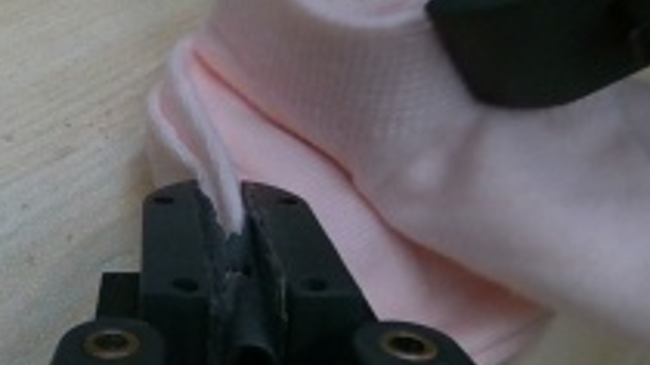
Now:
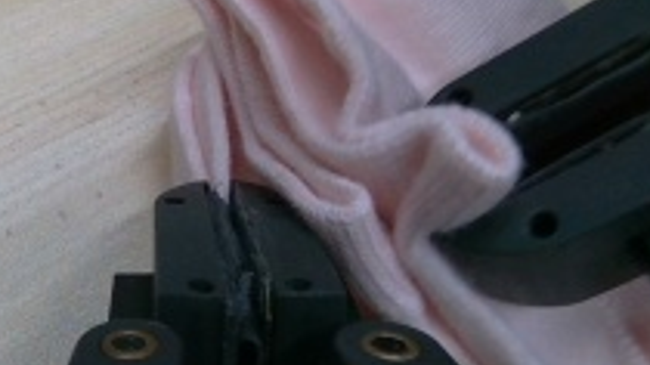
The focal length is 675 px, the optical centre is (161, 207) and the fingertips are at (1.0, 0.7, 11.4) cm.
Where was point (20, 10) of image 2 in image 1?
out of view
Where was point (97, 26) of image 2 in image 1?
[66, 53]
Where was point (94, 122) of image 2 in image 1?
[64, 157]
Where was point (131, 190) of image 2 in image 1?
[103, 230]
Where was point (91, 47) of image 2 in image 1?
[60, 77]
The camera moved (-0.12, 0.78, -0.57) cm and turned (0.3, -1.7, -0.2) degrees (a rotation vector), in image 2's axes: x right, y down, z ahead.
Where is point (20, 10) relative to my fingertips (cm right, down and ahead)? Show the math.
Match in image 1: out of view, so can't triangulate
Depth by eye ≈ 13.9 cm
Right of the camera = (x − centre x) × depth / focal length = (20 − 161) × 13.9 / 675 = -2.9 cm
Down from the camera = (y − centre y) × depth / focal length = (10 − 207) × 13.9 / 675 = -4.1 cm
Offset = (right, down, depth) − fingertips = (-2.9, -4.1, 13.9) − (1.0, 0.7, 11.4) = (-3.9, -4.8, 2.5) cm
Between the fingers? no
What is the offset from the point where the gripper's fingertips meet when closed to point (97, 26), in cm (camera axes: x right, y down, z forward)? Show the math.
Match in image 1: (66, 53)
Lens distortion: small
Corrected for the turn = (66, 53) rotated by (-0.3, 1.7, 0.2) degrees = (87, 57)
Disparity in y = 57 − 26 = 31 px
Pixels from centre = 57 − 207 = -150 px
Depth = (focal length × move down − pixels from centre × move ahead) / disparity = (675 × 0.78 − (-150) × (-0.57)) / 31 = (526.5 − 85.5) / 31 = 441 / 31 = 14.2 cm
Right of the camera = (x − centre x) × depth / focal length = (97 − 161) × 14.2 / 675 = -1.3 cm
Down from the camera = (y − centre y) × depth / focal length = (26 − 207) × 14.2 / 675 = -3.8 cm
Offset = (right, down, depth) − fingertips = (-1.3, -3.8, 14.2) − (1.0, 0.7, 11.4) = (-2.3, -4.5, 2.8) cm
Between the fingers? no
